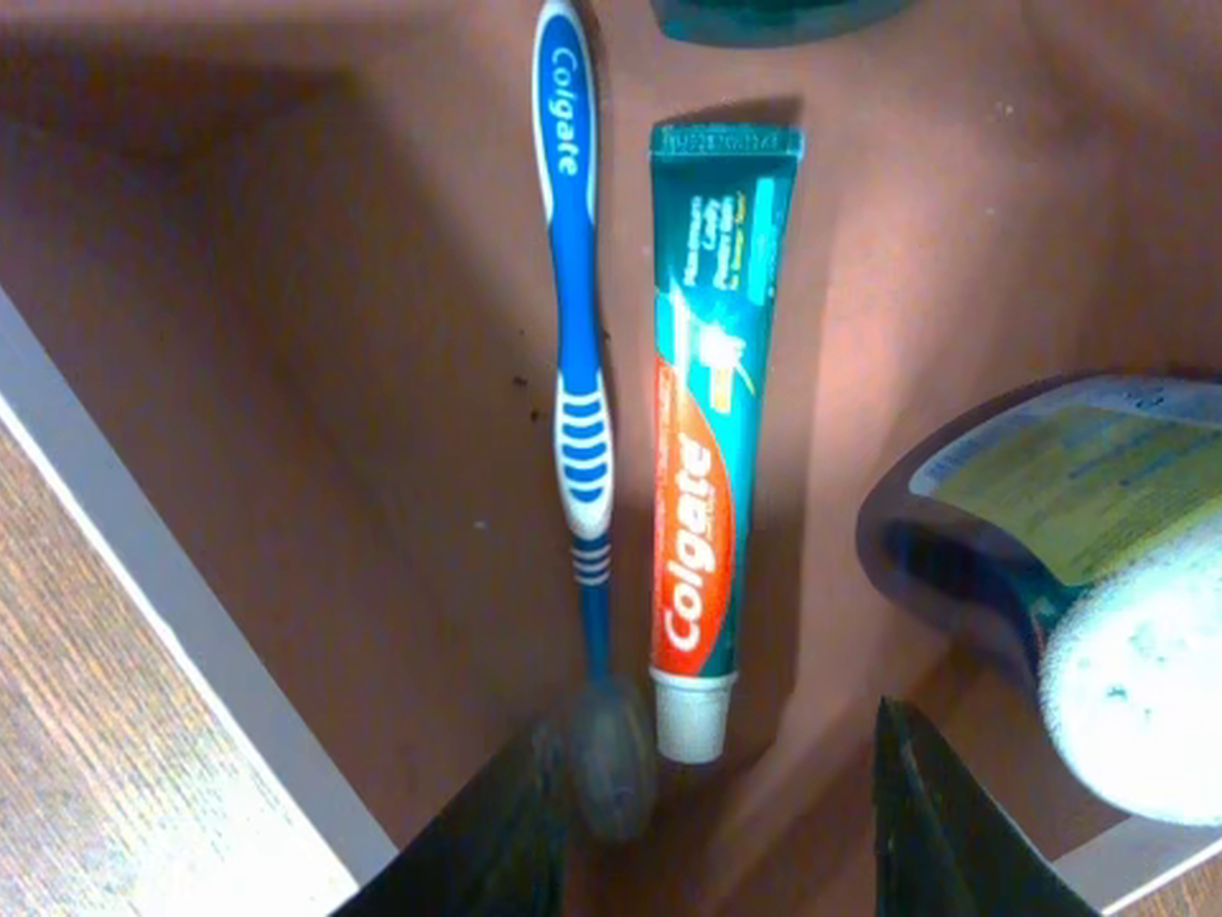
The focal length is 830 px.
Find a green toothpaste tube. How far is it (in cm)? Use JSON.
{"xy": [721, 164], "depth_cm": 18.5}
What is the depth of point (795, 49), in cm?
19.1
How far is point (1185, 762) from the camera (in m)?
0.113
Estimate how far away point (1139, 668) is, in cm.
11.2
